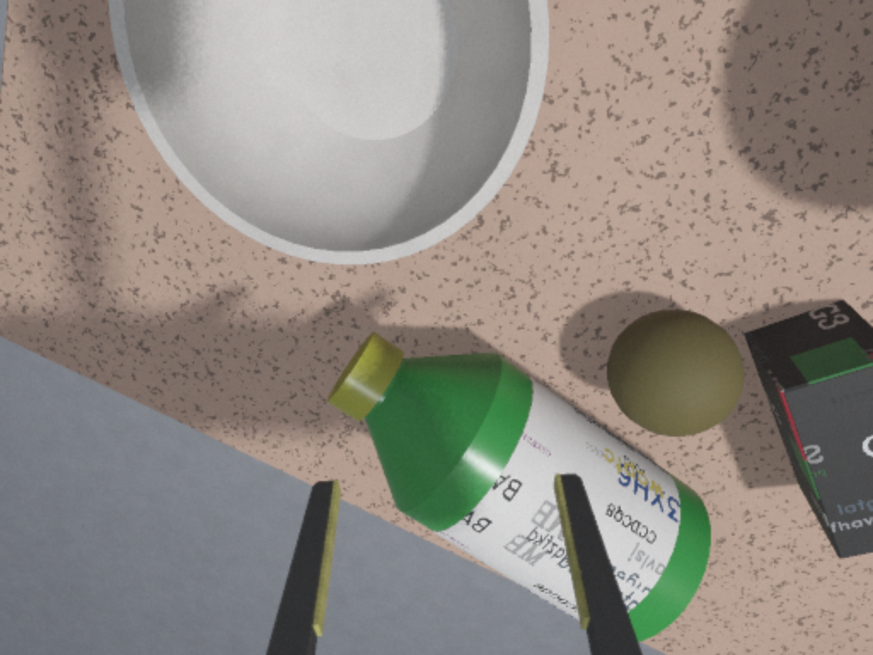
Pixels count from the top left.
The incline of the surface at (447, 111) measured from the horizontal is 43°.
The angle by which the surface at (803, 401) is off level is 0°.
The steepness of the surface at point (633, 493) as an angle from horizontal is 66°.
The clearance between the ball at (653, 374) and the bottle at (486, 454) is 1.0 cm.
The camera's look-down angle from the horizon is 60°.
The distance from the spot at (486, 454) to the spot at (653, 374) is 5.9 cm.
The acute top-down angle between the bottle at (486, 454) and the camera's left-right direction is 35°.
